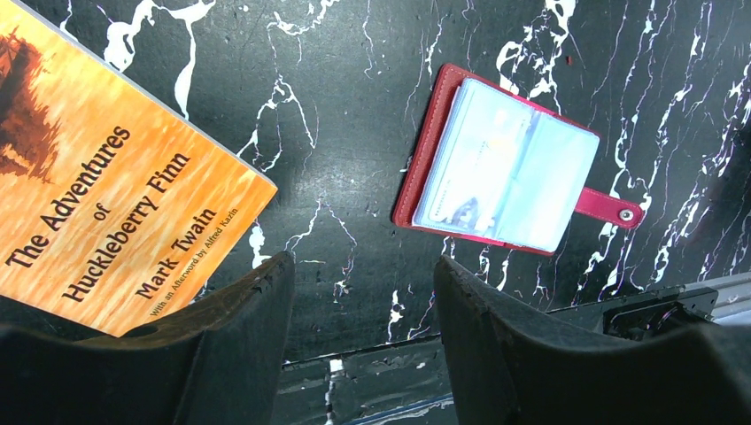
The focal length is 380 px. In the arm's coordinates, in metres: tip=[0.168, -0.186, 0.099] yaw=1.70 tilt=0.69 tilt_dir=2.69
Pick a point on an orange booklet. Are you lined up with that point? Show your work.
Orange booklet: at (131, 204)
Spot straight below the gripper: (304, 205)
Offset right in the image ≈ -0.084 m
Offset up in the image ≈ 0.016 m
Image right, in the arm's axes = (cos(yaw), sin(yaw)) = (cos(1.70), sin(1.70)) = (-0.129, 0.992)
Image up, in the arm's axes = (-sin(yaw), cos(yaw)) = (-0.992, -0.129)
Move = offset right × image right + offset up × image up = -0.084 × (-0.129, 0.992) + 0.016 × (-0.992, -0.129) = (-0.005, -0.085) m
Goal = tip + move = (0.168, -0.186) + (-0.005, -0.085) = (0.163, -0.271) m
Distance to move = √((-0.005)² + (-0.085)²) = 0.085 m
Lined up (within 0.02 m)? 0.085 ≥ 0.02, so no
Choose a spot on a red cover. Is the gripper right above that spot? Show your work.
Red cover: at (598, 205)
Spot straight below the gripper: (304, 205)
Offset right in the image ≈ 0.250 m
Offset up in the image ≈ -0.029 m
Image right, in the arm's axes = (cos(yaw), sin(yaw)) = (cos(1.70), sin(1.70)) = (-0.129, 0.992)
Image up, in the arm's axes = (-sin(yaw), cos(yaw)) = (-0.992, -0.129)
Move = offset right × image right + offset up × image up = 0.250 × (-0.129, 0.992) + (-0.029) × (-0.992, -0.129) = (-0.003, 0.252) m
Goal = tip + move = (0.168, -0.186) + (-0.003, 0.252) = (0.165, 0.066) m
Distance to move = √((-0.003)² + 0.252²) = 0.252 m
Lined up (within 0.02 m)? 0.252 ≥ 0.02, so no
